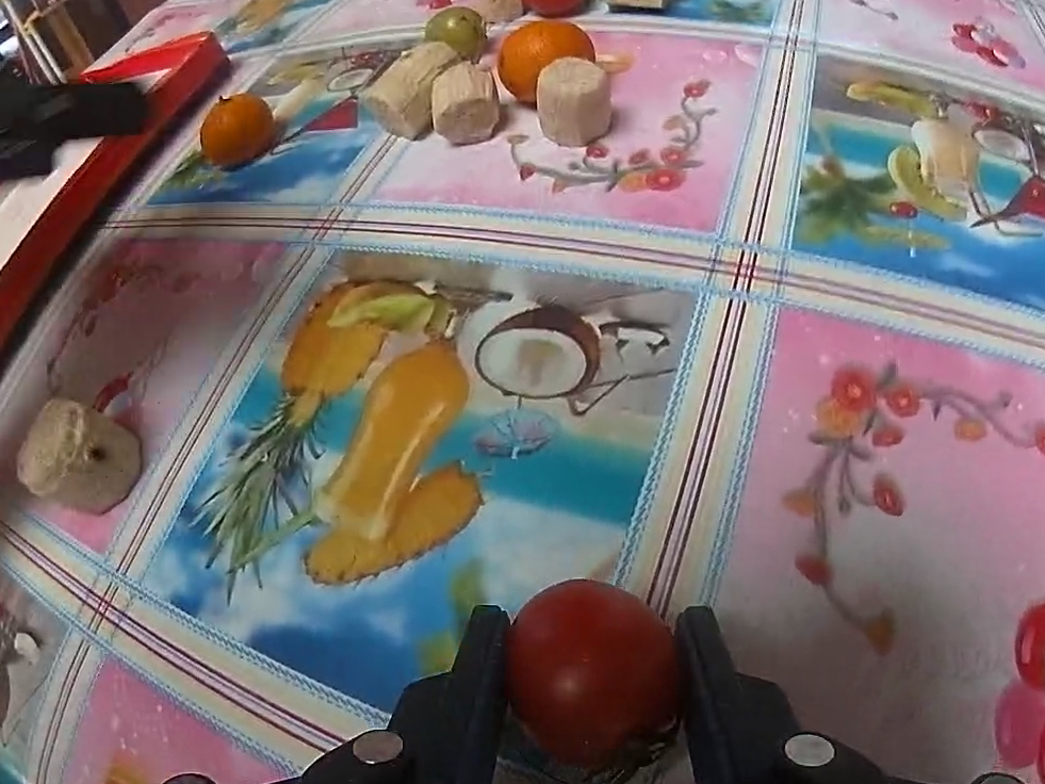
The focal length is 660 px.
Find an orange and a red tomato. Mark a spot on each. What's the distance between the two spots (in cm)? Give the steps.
Orange: pixel (534, 44), depth ≈ 19.9 cm
Red tomato: pixel (592, 668), depth ≈ 9.7 cm
Offset in the image plane ≈ 17.9 cm
Depth offset = 19.9 - 9.7 = 10.2 cm
Distance = sqrt(offset in the image plane^2 + depth offset^2) = sqrt(17.9^2 + 10.2^2) = 20.6 cm
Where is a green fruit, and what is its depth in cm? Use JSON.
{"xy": [457, 29], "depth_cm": 23.7}
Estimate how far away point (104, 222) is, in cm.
25.0
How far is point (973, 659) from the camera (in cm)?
11.7
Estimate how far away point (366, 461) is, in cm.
16.0
